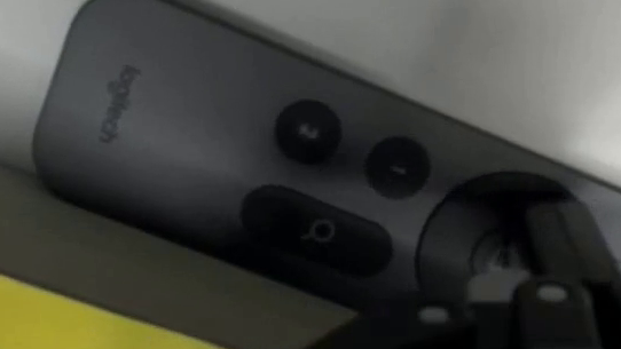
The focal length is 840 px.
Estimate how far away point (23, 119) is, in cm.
17.1
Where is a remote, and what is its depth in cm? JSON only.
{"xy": [183, 105], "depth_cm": 16.7}
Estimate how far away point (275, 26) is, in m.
0.169
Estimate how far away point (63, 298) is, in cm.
13.7
